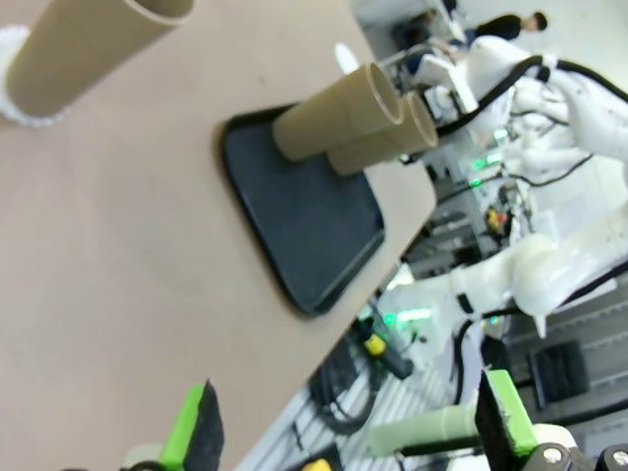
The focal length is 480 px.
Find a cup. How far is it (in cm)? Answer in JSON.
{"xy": [356, 107], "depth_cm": 55.5}
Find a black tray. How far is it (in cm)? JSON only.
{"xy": [315, 219], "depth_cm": 65.9}
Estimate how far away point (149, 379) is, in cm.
36.4
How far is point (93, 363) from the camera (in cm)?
32.7
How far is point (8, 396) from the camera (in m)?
0.26
